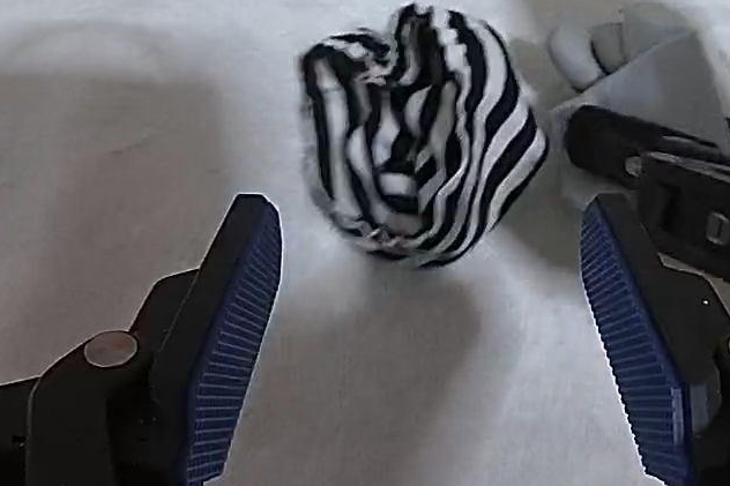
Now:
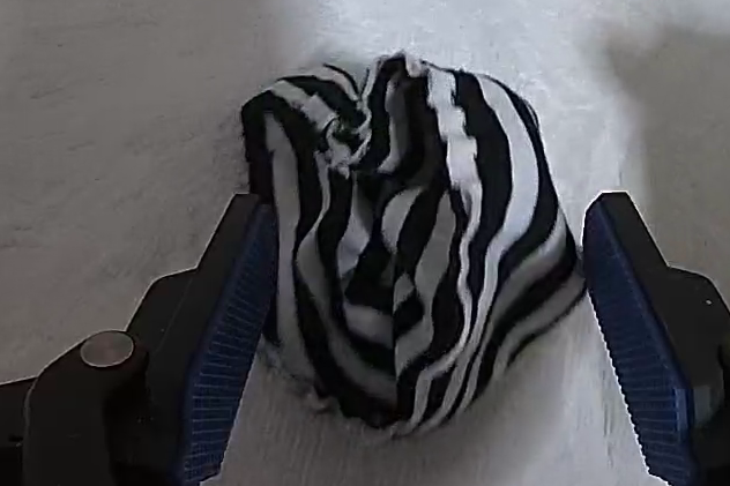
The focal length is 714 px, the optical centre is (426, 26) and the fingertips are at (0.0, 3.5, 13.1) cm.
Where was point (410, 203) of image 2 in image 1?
[424, 97]
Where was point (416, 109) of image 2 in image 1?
[425, 37]
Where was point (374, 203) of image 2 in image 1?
[399, 106]
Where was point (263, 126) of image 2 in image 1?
[315, 72]
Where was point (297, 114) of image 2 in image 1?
[343, 55]
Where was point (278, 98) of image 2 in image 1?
[328, 47]
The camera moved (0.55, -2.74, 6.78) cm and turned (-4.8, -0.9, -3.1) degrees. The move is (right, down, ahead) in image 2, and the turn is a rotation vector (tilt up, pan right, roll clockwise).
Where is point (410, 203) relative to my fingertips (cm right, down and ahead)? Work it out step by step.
Same point in image 1: (424, 97)
Lens distortion: small
Corrected for the turn = (424, 97) rotated by (4.8, 0.9, 3.1) degrees = (433, 37)
Disparity in y = 37 - 203 = -166 px
Pixels from centre = 37 - 26 = 11 px
Depth = (focal length × move down - pixels from centre × move ahead) / disparity = (714 × (-2.74) - 11 × 6.78) / (-166) = (-1956.36 - 74.58) / (-166) = -2030.94 / (-166) = 12.2 cm
Right of the camera = (x - centre x) × depth / focal length = (410 - 426) × 12.2 / 714 = -0.3 cm
Down from the camera = (y - centre y) × depth / focal length = (203 - 26) × 12.2 / 714 = 3.0 cm
From the fingertips = (right, down, depth) - fingertips = (-0.3, 3.0, 12.2) - (0.0, 3.5, 13.1) = (-0.3, -0.5, -0.9) cm
Is that point where the fingertips would close? yes
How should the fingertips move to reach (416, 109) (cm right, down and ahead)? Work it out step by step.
Same point in image 1: (425, 37)
Lens distortion: small
Corrected for the turn = (425, 37) rotated by (4.8, 0.9, 3.1) degrees = (437, -23)
Disparity in y = -23 - 109 = -132 px
Pixels from centre = -23 - 26 = -49 px
Depth = (focal length × move down - pixels from centre × move ahead) / disparity = (714 × (-2.74) - (-49) × 6.78) / (-132) = (-1956.36 - (-332.22)) / (-132) = -1624.14 / (-132) = 12.3 cm
Right of the camera = (x - centre x) × depth / focal length = (416 - 426) × 12.3 / 714 = -0.2 cm
Down from the camera = (y - centre y) × depth / focal length = (109 - 26) × 12.3 / 714 = 1.4 cm
From the fingertips = (right, down, depth) - fingertips = (-0.2, 1.4, 12.3) - (0.0, 3.5, 13.1) = (-0.2, -2.1, -0.8) cm
Is that point where the fingertips would close? no
